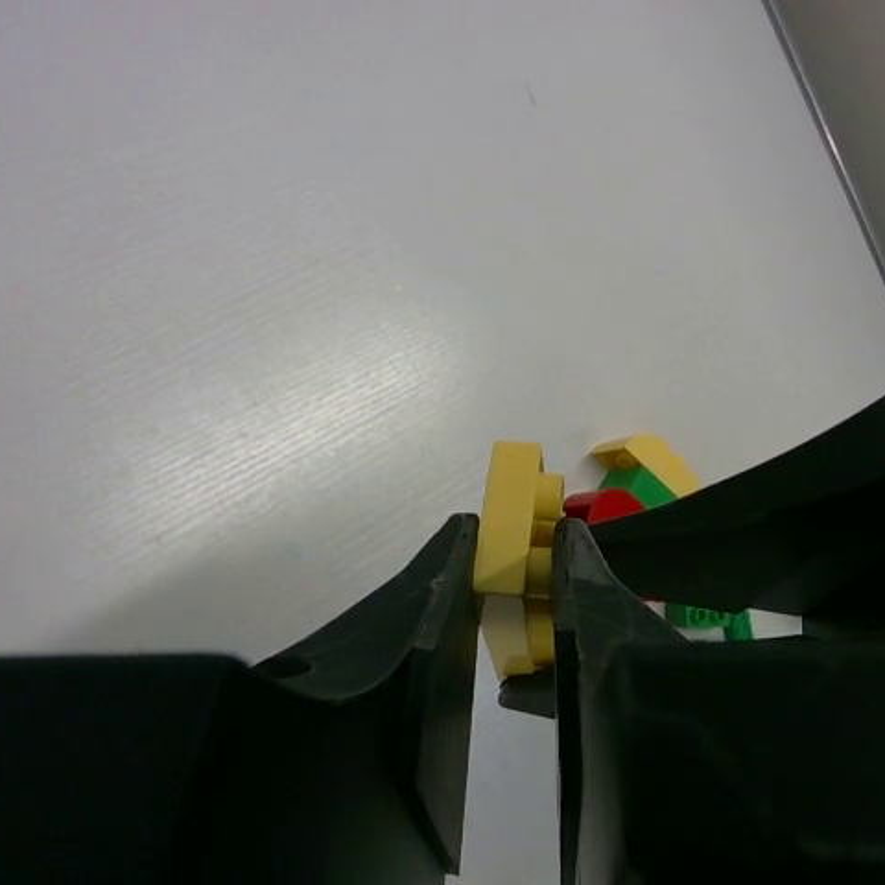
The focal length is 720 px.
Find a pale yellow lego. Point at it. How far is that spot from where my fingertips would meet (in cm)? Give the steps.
Where the fingertips would meet: at (513, 531), depth ≈ 14.9 cm
Pale yellow lego: at (644, 450), depth ≈ 39.5 cm
Ahead = object depth - fingertip depth = 39.5 - 14.9 = 24.6 cm
Right of the fingertips ≈ 6.2 cm
Down from the fingertips ≈ -1.7 cm
Distance = sqrt(ahead^2 + right^2 + down^2) = sqrt(24.6^2 + 6.2^2 + (-1.7)^2) = 25.4 cm
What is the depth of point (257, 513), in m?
0.311
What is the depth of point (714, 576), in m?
0.160
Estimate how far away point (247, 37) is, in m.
0.331
